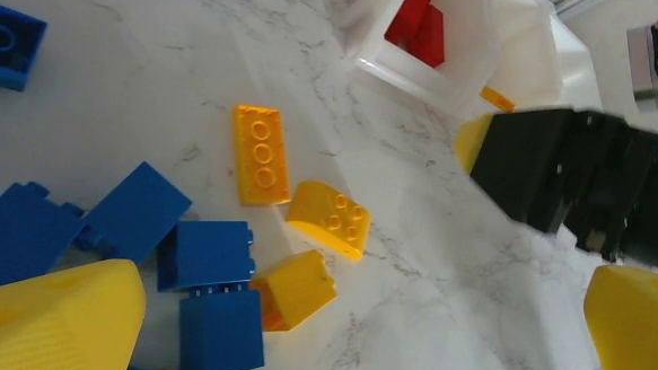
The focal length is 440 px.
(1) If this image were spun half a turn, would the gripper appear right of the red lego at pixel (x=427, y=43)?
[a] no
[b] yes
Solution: [b]
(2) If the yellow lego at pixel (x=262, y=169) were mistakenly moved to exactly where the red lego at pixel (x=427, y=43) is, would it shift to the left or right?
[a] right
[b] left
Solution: [a]
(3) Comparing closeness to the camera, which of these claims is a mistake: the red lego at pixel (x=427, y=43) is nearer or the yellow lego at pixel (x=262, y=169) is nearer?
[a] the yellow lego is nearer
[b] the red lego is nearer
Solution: [b]
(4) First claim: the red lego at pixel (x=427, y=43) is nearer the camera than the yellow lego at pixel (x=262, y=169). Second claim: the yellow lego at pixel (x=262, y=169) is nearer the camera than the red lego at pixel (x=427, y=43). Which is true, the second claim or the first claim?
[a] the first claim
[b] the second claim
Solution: [b]
